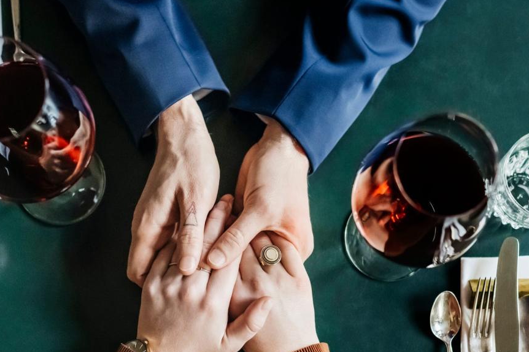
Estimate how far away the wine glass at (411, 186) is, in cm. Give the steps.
Edge pixels: (425, 116), (425, 269)
Actual span ≈ 13.8 cm
Span in the image = 269 − 116 = 153 px
Focal length ≈ 590 px
Depth = focal length × actual span ÷ span in the image = 590 × 13.8 ÷ 153 = 53.2 cm
